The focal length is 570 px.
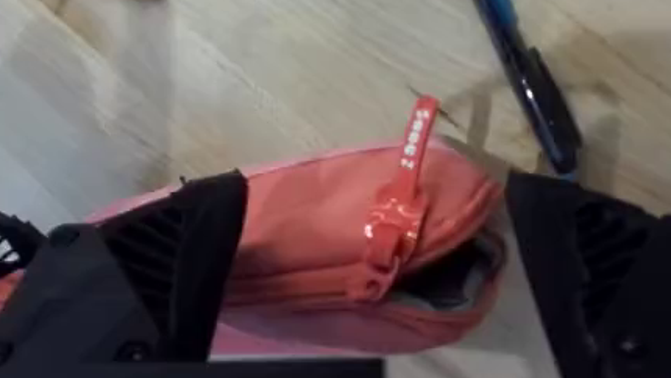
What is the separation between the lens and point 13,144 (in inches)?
14.24

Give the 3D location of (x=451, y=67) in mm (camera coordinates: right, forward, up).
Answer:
(53, 252, 55)

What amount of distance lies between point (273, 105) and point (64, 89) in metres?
0.136

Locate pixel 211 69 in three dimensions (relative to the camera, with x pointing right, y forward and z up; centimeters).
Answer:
(-6.5, 30.0, 6.3)

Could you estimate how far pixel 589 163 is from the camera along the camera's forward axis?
0.776ft

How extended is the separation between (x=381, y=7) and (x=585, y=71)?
0.314 feet

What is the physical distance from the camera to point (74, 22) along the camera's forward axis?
1.082 ft

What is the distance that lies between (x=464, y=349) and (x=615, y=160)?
11.1cm

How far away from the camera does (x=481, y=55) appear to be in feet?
0.809

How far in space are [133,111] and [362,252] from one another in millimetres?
193

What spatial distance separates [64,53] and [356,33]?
180 millimetres

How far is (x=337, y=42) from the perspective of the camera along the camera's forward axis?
27.1cm

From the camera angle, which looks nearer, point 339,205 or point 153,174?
point 339,205

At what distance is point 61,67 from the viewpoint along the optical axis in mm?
338

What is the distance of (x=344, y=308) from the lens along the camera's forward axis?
20.6 centimetres

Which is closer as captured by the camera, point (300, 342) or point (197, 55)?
point (300, 342)

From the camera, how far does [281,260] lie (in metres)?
0.212

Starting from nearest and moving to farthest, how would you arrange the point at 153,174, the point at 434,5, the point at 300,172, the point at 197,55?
1. the point at 300,172
2. the point at 434,5
3. the point at 197,55
4. the point at 153,174

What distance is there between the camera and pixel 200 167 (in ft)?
1.024

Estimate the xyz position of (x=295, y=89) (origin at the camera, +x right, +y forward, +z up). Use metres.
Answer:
(-0.020, 0.284, 0.050)

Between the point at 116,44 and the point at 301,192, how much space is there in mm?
178

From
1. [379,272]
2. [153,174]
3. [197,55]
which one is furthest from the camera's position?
[153,174]

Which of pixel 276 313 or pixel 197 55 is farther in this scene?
pixel 197 55
